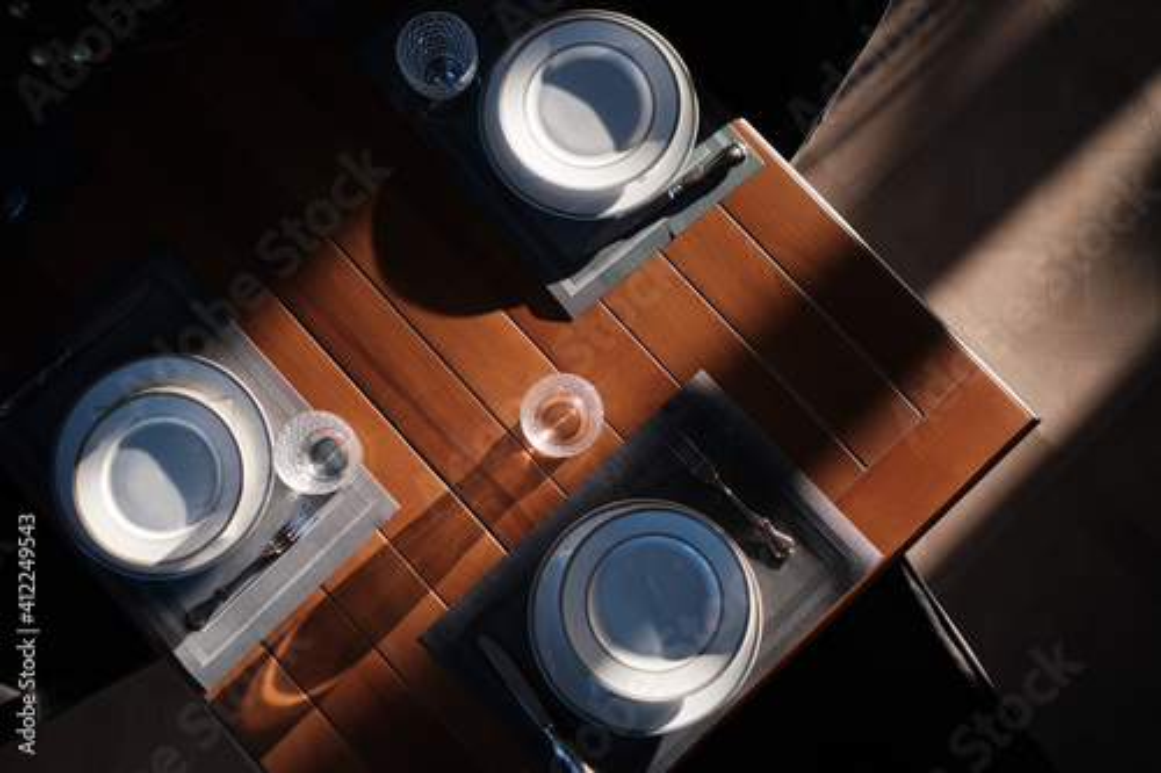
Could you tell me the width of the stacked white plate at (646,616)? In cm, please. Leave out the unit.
25.3
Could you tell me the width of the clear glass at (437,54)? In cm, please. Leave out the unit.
9.0
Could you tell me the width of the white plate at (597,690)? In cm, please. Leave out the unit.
25.4
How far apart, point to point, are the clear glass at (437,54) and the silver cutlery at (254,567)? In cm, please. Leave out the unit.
62.0
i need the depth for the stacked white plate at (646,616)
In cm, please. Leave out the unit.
129.8
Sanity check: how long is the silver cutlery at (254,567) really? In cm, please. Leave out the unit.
19.4
